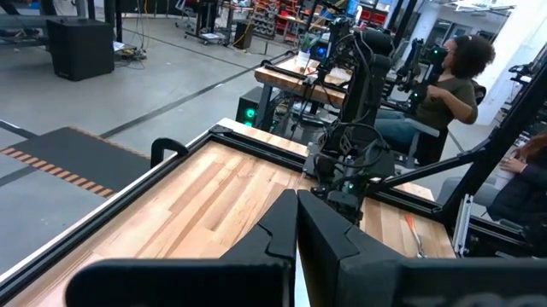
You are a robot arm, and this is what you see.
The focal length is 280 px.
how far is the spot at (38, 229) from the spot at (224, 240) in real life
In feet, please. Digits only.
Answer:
4.9
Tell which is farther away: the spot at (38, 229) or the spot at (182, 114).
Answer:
spot at (182, 114)
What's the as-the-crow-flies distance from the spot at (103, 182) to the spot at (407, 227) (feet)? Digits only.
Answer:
6.2
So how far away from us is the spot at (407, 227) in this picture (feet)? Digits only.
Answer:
2.4
